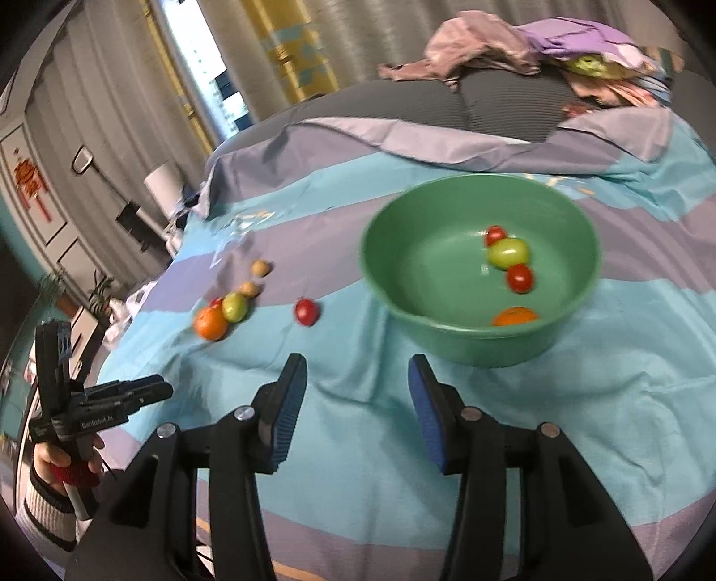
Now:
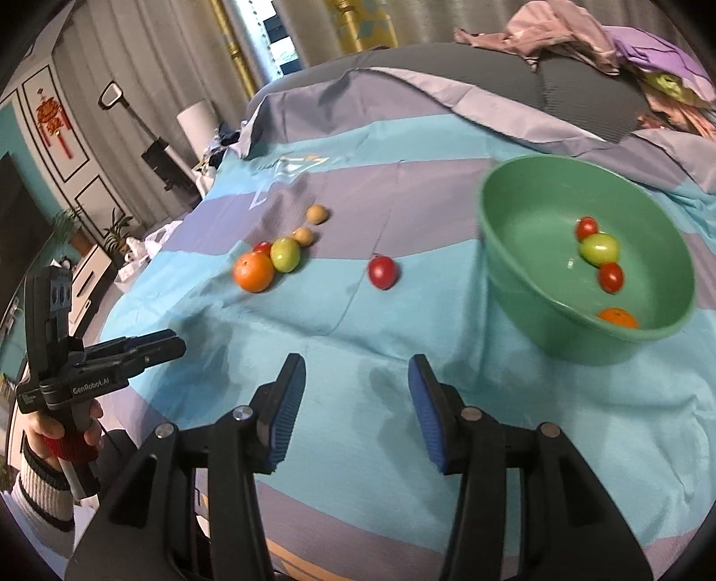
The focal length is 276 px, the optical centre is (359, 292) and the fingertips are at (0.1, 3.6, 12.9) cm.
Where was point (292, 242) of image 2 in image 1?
[239, 295]
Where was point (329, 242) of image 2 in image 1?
[270, 292]
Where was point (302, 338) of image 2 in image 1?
[246, 373]
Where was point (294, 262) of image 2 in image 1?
[242, 312]
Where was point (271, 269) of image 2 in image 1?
[223, 320]
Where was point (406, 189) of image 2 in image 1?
[331, 234]
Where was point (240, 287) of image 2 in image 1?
[202, 337]
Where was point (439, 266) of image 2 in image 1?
[349, 300]
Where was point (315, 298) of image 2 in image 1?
[257, 340]
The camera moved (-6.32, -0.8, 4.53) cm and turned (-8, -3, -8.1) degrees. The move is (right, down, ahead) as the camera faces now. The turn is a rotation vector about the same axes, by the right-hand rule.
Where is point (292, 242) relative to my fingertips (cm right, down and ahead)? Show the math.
In image 1: (239, 295)
Lens distortion: too large to triangulate
Depth: about 30.1 cm
Right of the camera: about -7.6 cm
Down from the camera: about -5.7 cm
From the fingertips = (right, down, depth) - fingertips = (-7.6, -5.7, 30.1) - (0.1, 3.6, 12.9) = (-7.7, -9.3, 17.2) cm
Between the fingers? no
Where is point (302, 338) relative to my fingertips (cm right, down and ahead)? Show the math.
In image 1: (246, 373)
Lens distortion: too large to triangulate
Depth: about 20.6 cm
Right of the camera: about -4.4 cm
Down from the camera: about 3.5 cm
From the fingertips = (right, down, depth) - fingertips = (-4.4, 3.5, 20.6) - (0.1, 3.6, 12.9) = (-4.5, -0.1, 7.7) cm
Between the fingers? no
